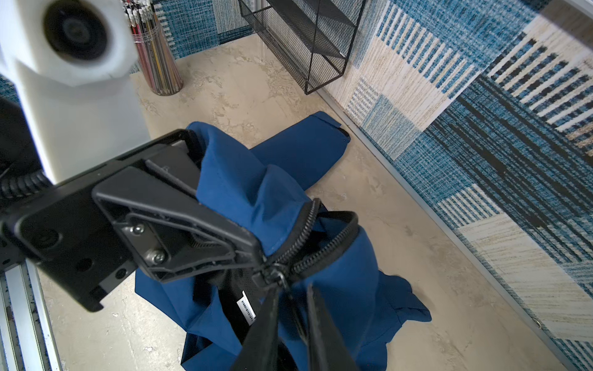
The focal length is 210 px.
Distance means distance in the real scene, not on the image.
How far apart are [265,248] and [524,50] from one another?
1.450 feet

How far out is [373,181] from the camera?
52.6cm

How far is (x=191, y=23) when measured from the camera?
621 mm

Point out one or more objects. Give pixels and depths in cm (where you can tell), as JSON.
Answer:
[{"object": "zipper slider", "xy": [278, 277], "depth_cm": 8.9}, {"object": "black zipper", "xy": [326, 250]}]

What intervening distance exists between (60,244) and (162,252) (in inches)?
1.71

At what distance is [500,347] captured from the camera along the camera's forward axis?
16.35 inches

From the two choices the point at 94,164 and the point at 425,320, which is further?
the point at 425,320

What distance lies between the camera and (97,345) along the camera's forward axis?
33.5 cm

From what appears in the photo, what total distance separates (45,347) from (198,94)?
54.2 centimetres

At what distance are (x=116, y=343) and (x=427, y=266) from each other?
0.596m

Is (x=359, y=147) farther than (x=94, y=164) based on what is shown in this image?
Yes

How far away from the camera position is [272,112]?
0.574 m

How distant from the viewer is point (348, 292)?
96 millimetres

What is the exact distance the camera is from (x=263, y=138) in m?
0.536

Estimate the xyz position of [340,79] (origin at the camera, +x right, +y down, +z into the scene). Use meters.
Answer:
(0.124, -0.280, 0.589)

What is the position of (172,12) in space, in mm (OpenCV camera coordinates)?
(-347, -452, 575)

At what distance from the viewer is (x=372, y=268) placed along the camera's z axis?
4.16 inches

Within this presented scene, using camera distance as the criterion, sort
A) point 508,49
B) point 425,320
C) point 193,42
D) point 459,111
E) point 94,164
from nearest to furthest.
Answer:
point 94,164 → point 508,49 → point 425,320 → point 459,111 → point 193,42
